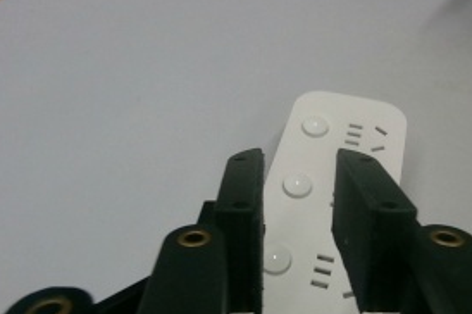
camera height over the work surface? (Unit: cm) Around 18.9 centimetres
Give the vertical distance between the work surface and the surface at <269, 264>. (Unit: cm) Around 3.1 centimetres
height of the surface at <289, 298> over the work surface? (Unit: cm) Around 3.0 centimetres
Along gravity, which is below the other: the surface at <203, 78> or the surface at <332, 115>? The surface at <203, 78>
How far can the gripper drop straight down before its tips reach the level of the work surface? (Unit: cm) Around 10.2 centimetres
